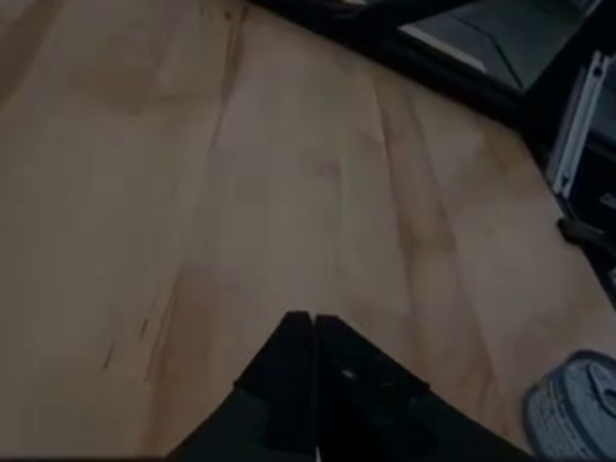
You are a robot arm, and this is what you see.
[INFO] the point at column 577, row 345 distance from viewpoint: 15.4 inches
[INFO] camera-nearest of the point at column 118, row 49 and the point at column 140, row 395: the point at column 140, row 395
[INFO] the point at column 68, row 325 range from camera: 8.6 inches
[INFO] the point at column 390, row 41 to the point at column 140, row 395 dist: 19.3 inches
